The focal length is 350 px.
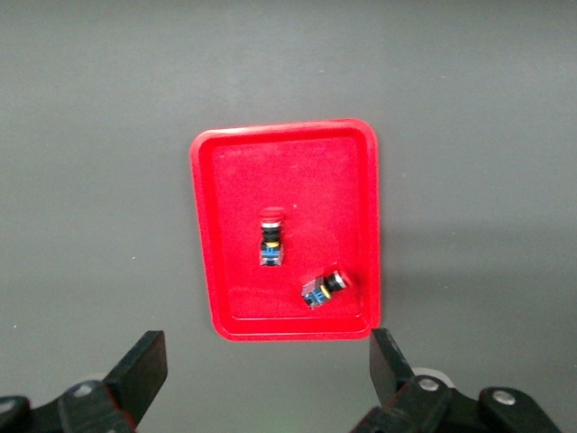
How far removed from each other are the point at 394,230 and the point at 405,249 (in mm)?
35

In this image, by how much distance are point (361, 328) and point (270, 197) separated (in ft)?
0.812

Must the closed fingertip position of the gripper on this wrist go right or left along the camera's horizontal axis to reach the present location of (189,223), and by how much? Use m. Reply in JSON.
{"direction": "left", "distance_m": 0.152}

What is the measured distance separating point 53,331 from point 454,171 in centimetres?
73.0

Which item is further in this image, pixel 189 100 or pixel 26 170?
pixel 26 170

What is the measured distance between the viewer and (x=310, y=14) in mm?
476

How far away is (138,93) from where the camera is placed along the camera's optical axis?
1.706 feet

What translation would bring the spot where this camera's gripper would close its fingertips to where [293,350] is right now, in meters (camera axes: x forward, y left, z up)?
(0.426, -0.014, -0.158)

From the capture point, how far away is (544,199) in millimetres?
499

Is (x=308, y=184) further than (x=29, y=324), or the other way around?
(x=29, y=324)

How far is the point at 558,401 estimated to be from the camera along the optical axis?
0.565 meters

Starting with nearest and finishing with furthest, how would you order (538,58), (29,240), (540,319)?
(538,58) → (540,319) → (29,240)

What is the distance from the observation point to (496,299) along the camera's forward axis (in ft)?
1.765

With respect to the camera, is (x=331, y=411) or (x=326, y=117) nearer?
(x=326, y=117)

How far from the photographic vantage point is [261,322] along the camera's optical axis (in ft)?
1.898

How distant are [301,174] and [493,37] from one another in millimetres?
315

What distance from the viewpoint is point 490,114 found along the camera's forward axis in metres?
0.481

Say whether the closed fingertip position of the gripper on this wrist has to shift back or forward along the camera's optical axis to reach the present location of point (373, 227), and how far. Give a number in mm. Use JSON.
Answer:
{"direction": "forward", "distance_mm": 347}

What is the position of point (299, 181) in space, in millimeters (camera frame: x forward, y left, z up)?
(526, -13, 58)

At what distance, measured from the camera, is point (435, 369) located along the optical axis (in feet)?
1.882

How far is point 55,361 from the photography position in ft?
2.100

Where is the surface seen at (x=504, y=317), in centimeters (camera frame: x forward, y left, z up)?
(54.3, -33.4, -15.1)

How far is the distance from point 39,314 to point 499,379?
0.799m

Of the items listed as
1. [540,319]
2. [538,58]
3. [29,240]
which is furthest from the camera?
[29,240]

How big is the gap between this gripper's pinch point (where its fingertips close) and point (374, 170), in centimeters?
37.1

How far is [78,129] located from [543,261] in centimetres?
73.7

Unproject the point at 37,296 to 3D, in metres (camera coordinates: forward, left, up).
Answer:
(0.613, 0.450, -0.134)
